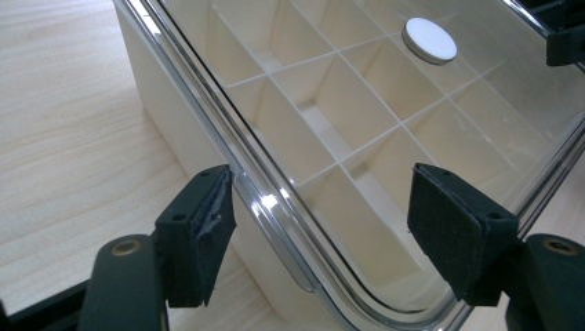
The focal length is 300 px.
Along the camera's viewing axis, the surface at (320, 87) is 0.218 metres out.
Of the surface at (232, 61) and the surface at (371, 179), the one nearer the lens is the surface at (232, 61).
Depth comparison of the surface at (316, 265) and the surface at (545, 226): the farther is the surface at (545, 226).
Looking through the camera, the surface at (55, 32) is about 0.193 metres away.
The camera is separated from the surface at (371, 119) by 0.197 metres.
